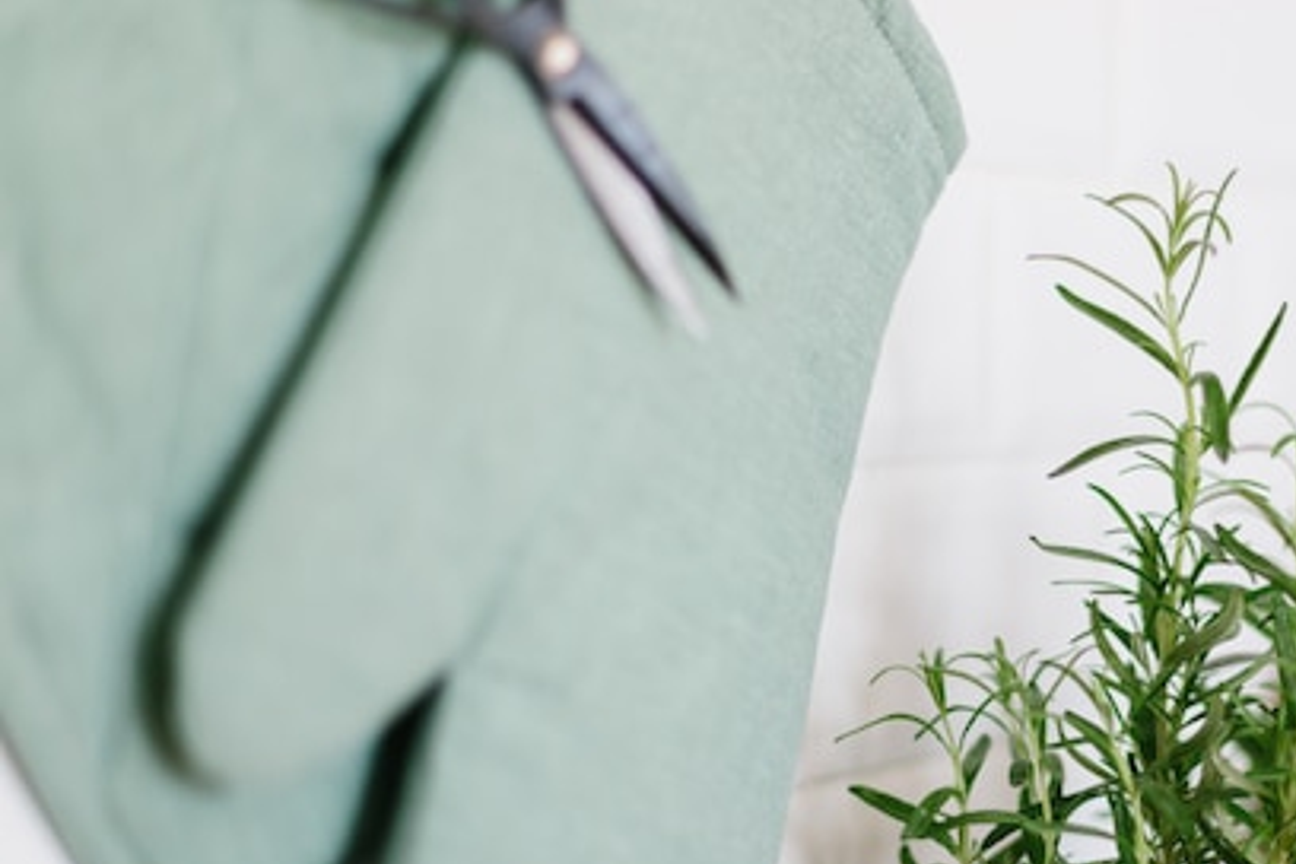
Please report the distance between the lens and the scissors blade @ (627, 214).
Options: 64 inches | 18 inches | 34 inches
34 inches
Would a 0.9 inches slot accommodate the scissors blade @ (627, 214) widthwise?
Options: Yes | No
Yes
